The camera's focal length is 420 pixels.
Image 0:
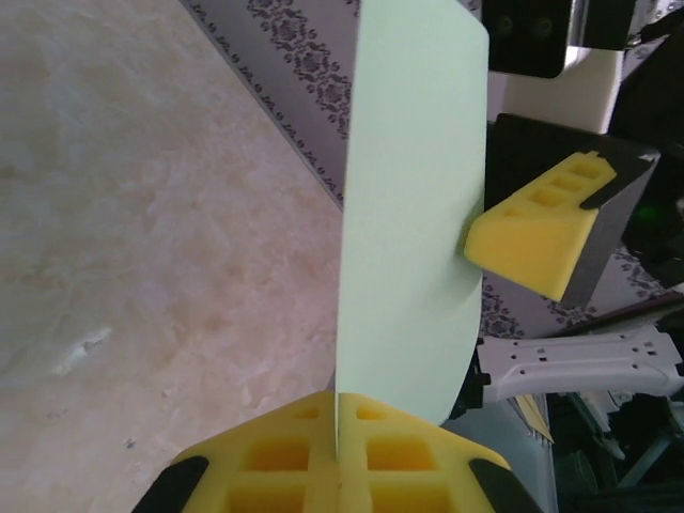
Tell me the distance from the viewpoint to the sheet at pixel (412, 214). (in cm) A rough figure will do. 11 centimetres
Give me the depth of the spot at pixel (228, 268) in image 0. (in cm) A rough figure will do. 46 centimetres
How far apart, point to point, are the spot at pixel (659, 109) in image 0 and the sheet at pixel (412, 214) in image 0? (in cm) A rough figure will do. 17 centimetres
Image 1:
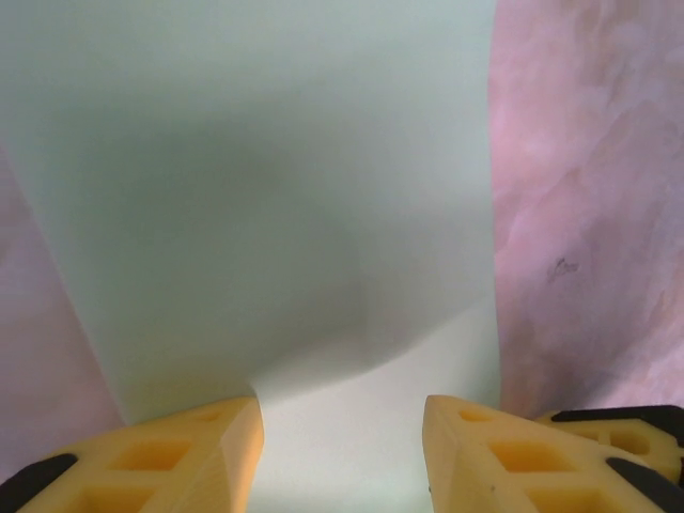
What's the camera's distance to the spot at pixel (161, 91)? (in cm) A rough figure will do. 7 centimetres
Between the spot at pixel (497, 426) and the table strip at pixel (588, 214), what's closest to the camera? The spot at pixel (497, 426)
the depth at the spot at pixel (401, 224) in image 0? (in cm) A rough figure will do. 10 centimetres
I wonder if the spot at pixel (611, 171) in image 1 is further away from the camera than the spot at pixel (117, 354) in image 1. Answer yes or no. Yes
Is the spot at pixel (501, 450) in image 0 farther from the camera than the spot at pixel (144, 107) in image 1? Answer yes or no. Yes
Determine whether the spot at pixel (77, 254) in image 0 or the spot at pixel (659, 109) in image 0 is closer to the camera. The spot at pixel (659, 109) in image 0
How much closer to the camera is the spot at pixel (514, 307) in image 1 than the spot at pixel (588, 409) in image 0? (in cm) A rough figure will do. 113 centimetres
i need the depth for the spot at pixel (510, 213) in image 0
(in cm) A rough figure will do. 13 centimetres
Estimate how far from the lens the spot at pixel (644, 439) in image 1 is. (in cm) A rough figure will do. 11 centimetres
